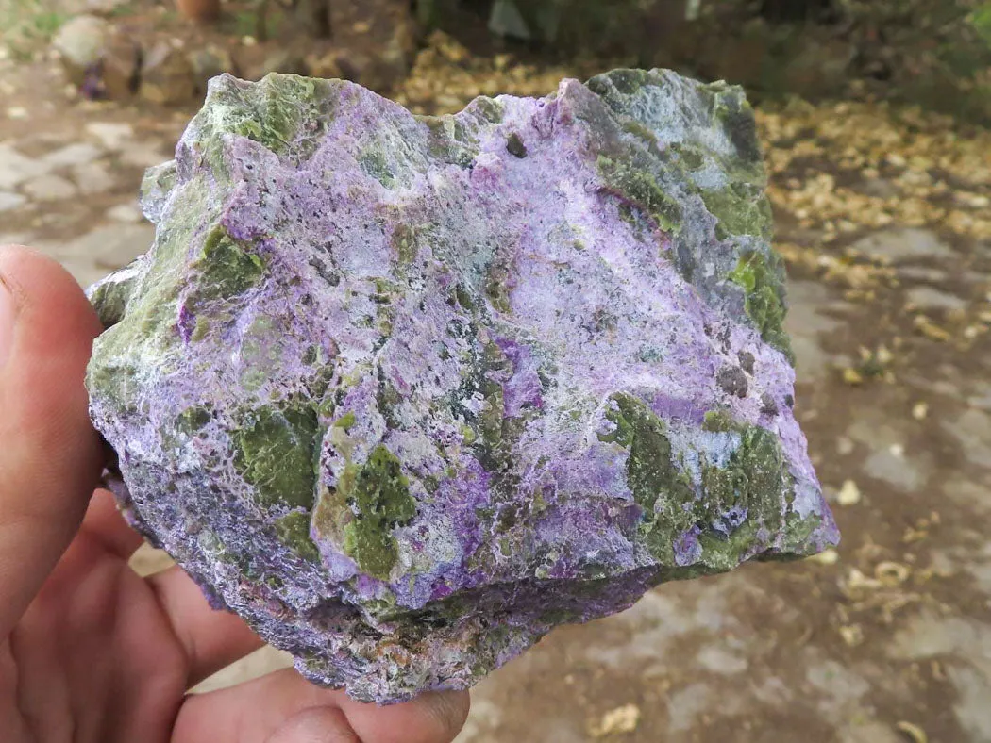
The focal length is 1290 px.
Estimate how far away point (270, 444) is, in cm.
18.5
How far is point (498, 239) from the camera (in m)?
0.21
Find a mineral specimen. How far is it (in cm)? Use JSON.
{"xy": [456, 367], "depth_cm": 19.9}
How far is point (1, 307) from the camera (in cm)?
21.5
